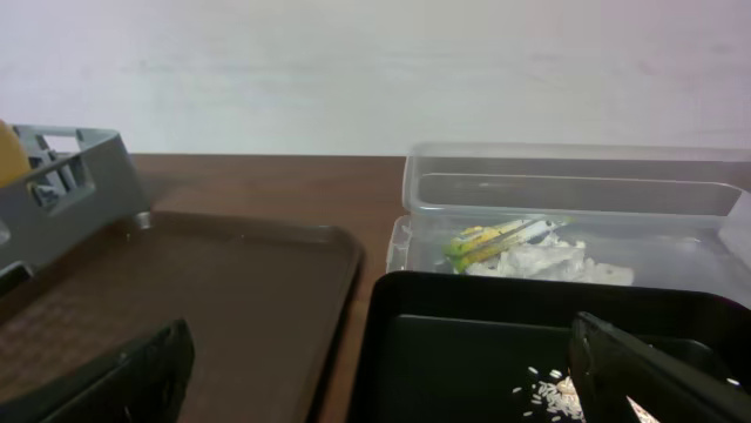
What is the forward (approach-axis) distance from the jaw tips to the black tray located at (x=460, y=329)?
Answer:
approximately 16.9cm
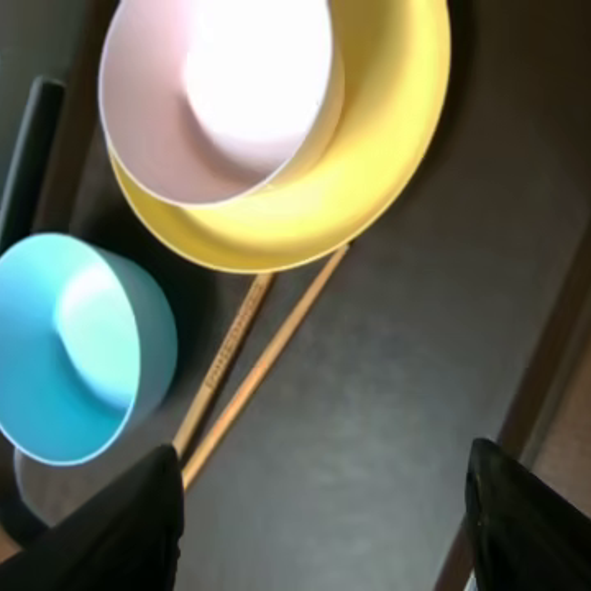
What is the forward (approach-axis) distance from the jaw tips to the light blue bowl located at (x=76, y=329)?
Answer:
approximately 21.2cm
